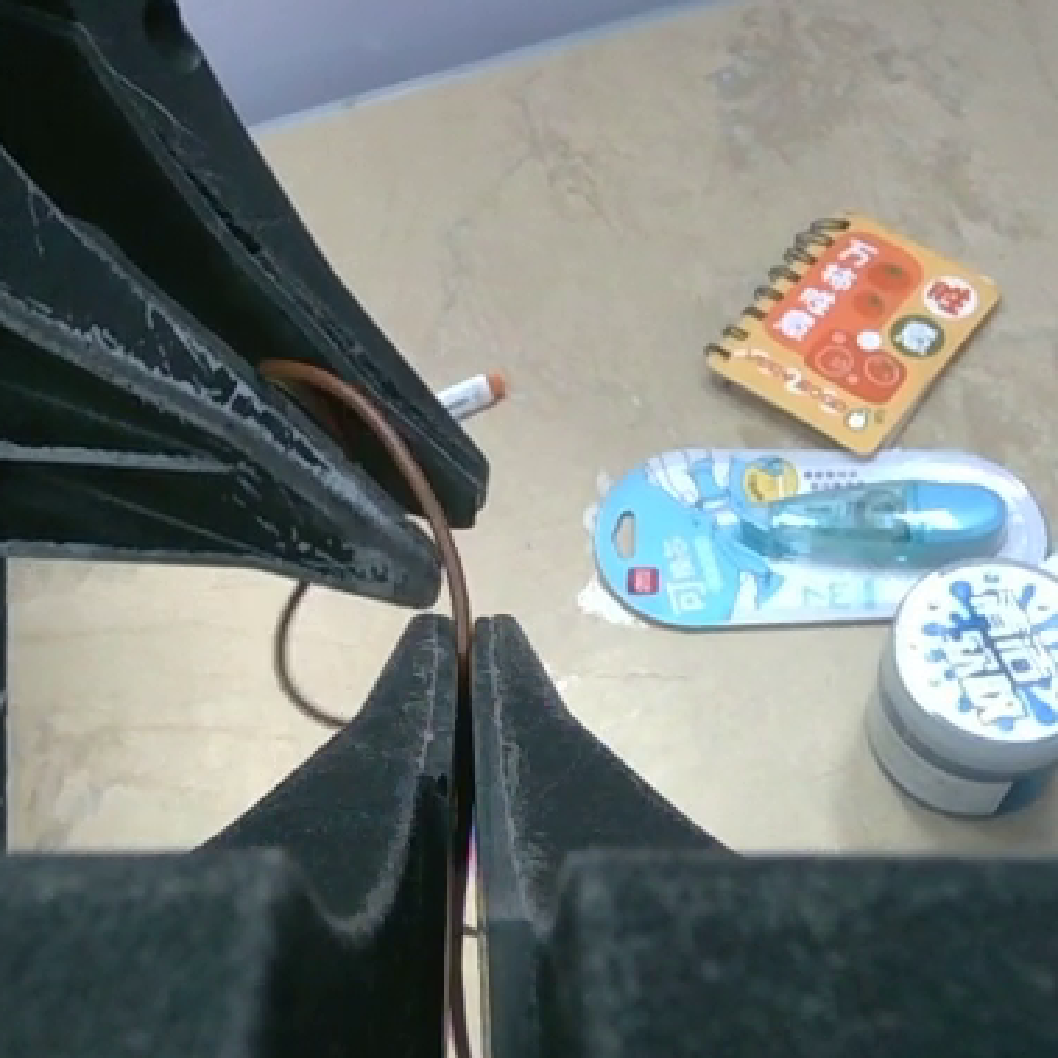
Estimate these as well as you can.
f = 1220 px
Which direction, right or left, would you tug the orange notebook to get it nearer the middle of the image?
=> left
Which way, left or right, should the robot turn its wrist to bring the orange notebook to the middle of the picture?
=> right
